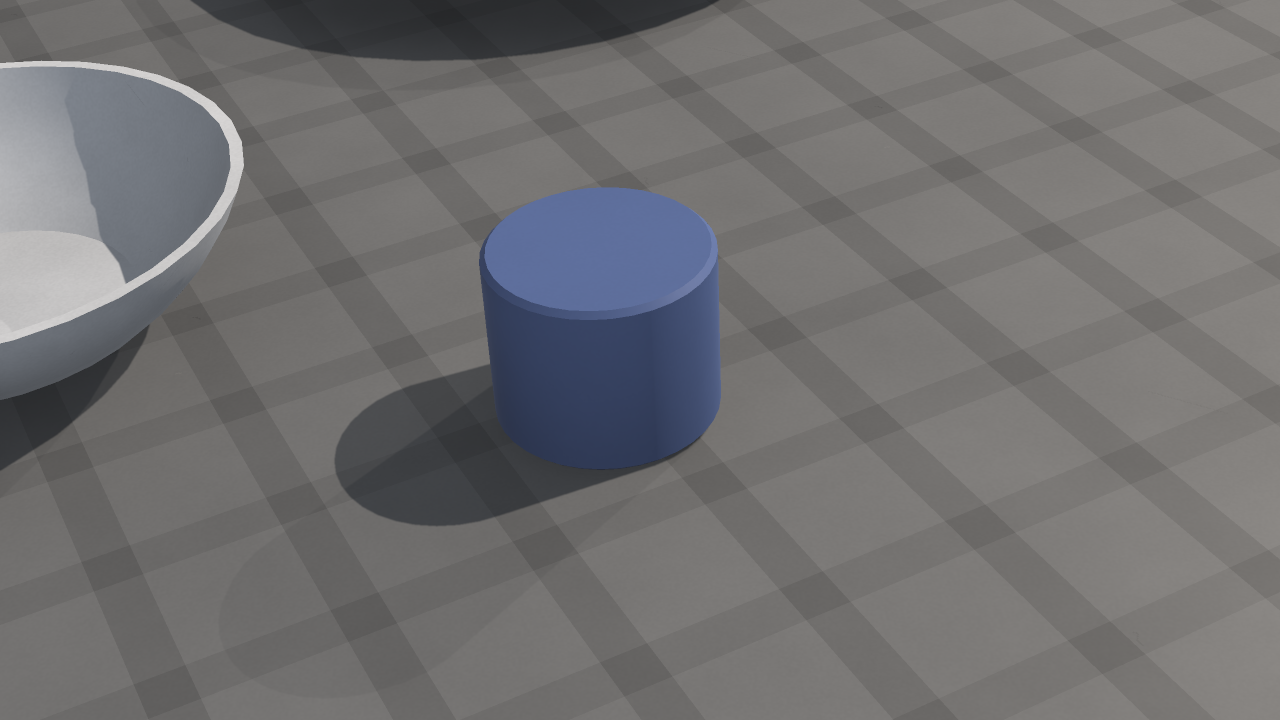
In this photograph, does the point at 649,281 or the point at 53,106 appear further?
the point at 53,106

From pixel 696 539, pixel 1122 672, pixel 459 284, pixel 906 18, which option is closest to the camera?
pixel 1122 672

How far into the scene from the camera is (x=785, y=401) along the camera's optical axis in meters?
0.403

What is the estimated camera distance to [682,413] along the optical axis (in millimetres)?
384

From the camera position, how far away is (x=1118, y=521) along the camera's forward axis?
36.7cm

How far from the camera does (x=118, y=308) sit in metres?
0.385

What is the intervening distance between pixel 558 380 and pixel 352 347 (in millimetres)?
73

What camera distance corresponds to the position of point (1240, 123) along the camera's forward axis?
1.609 feet

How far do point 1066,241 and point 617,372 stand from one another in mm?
136

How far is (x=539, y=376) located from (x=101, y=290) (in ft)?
0.421

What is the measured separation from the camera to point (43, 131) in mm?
470

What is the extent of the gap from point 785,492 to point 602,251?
62mm

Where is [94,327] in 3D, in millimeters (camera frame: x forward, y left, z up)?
(384, 113, 7)

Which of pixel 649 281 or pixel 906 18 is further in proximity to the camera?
pixel 906 18

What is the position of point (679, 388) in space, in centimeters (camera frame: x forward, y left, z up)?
(37.9, -0.8, -0.6)

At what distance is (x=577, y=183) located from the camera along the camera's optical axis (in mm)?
480

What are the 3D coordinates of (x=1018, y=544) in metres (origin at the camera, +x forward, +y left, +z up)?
(0.363, -0.074, -0.036)

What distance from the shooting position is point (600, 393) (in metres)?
0.373

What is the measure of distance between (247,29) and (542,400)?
234mm

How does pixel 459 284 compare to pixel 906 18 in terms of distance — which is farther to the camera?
pixel 906 18

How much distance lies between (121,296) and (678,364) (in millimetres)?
115

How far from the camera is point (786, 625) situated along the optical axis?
0.348 meters

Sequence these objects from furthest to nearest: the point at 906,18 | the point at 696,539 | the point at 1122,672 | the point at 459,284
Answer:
the point at 906,18
the point at 459,284
the point at 696,539
the point at 1122,672
